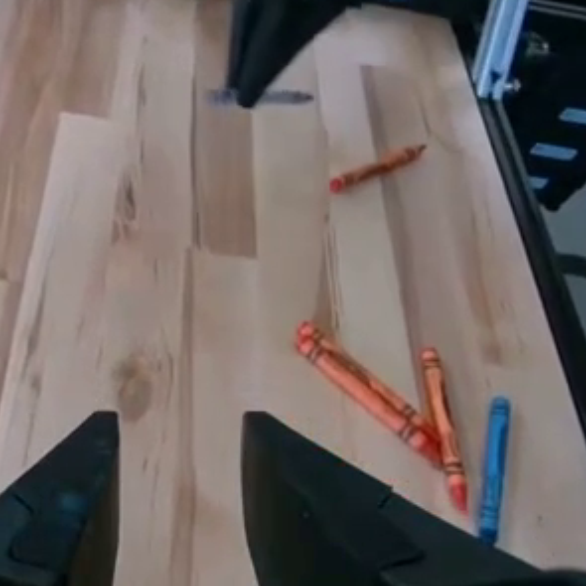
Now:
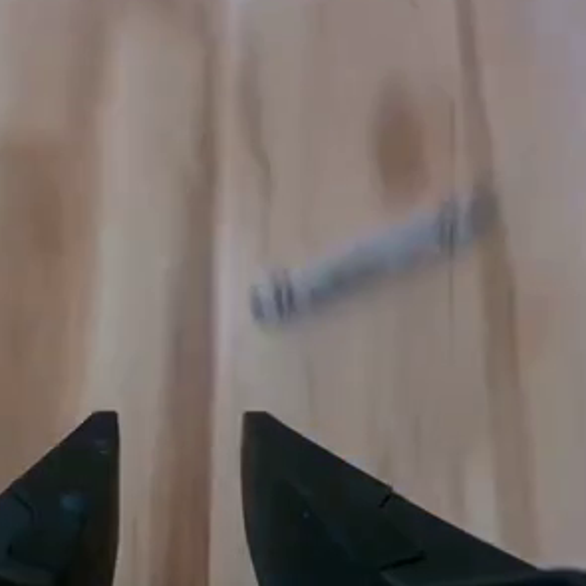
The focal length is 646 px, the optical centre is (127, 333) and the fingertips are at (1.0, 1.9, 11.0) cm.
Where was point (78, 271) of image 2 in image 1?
out of view
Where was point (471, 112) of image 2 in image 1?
[184, 382]
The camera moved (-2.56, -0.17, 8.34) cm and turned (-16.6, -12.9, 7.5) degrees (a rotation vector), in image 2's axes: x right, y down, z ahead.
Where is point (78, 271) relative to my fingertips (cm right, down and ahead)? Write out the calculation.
In image 1: out of view, so can't triangulate
Depth: about 23.6 cm
Right of the camera = (x - centre x) * depth / focal length = (78 - 127) * 23.6 / 646 = -1.8 cm
Down from the camera = (y - centre y) * depth / focal length = (271 - 333) * 23.6 / 646 = -2.3 cm
From the fingertips = (right, down, depth) - fingertips = (-1.8, -2.3, 23.6) - (1.0, 1.9, 11.0) = (-2.8, -4.2, 12.6) cm
Would the fingertips close on that exact spot? no
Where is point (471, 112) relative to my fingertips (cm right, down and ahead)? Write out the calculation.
In image 1: (184, 382)
Lens distortion: small
Without the rotation = (184, 382) rotated by (16.6, 12.9, -7.5) degrees = (333, 171)
Disparity in x = 333 - 471 = -138 px
Pixels from centre = 333 - 127 = 206 px
Depth = (focal length * move right - pixels from centre * move ahead) / disparity = (646 * (-2.56) - 206 * 8.34) / (-138) = (-1653.76 - 1718.04) / (-138) = -3371.8 / (-138) = 24.4 cm
Right of the camera: about 13.2 cm
Down from the camera: about -8.4 cm
From the fingertips = (right, down, depth) - fingertips = (13.2, -8.4, 24.4) - (1.0, 1.9, 11.0) = (12.2, -10.3, 13.4) cm
Would the fingertips close on that exact spot? no
